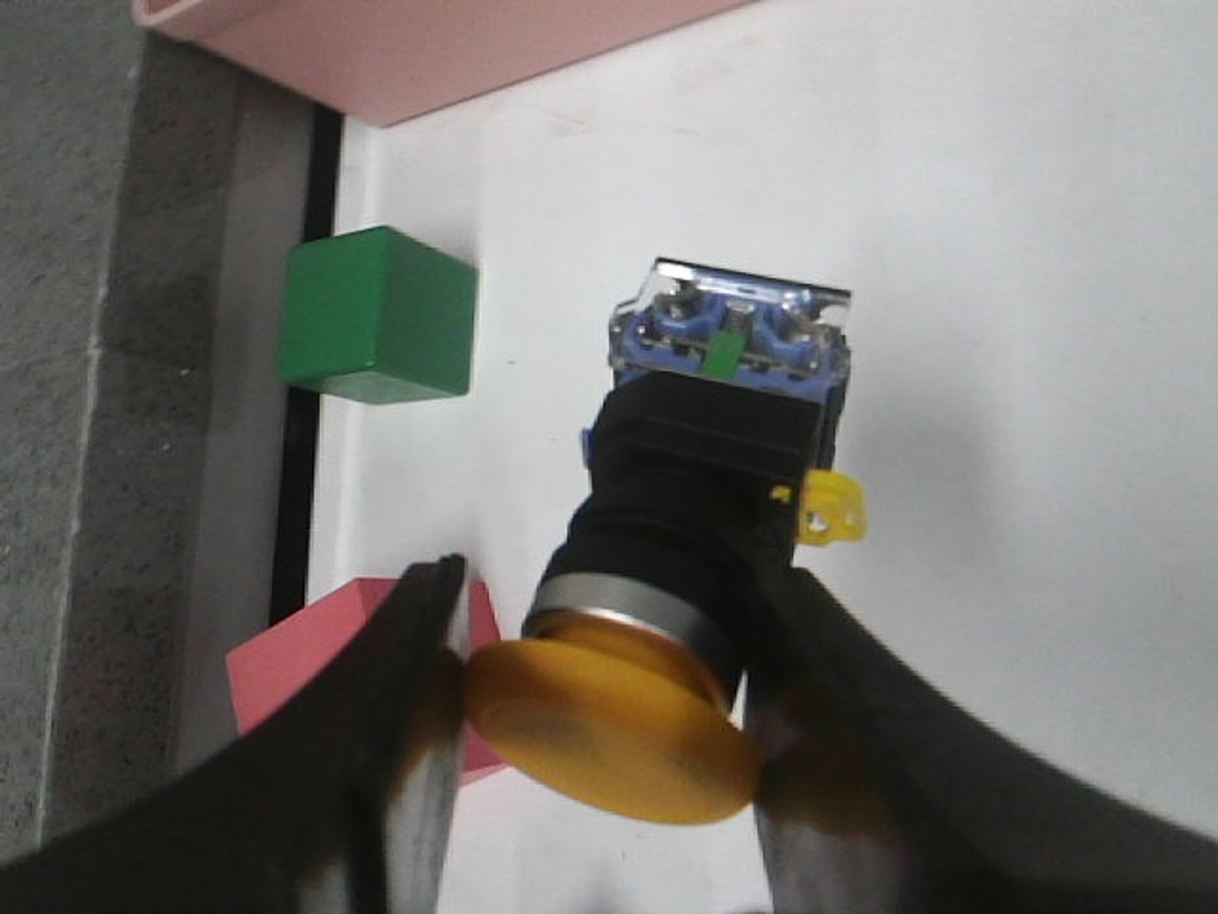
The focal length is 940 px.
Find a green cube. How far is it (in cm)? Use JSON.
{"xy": [377, 309], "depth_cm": 30.1}
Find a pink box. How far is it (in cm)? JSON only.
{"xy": [387, 61], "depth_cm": 33.2}
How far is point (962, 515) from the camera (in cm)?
24.3
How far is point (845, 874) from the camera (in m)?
0.08
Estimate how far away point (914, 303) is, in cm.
25.9
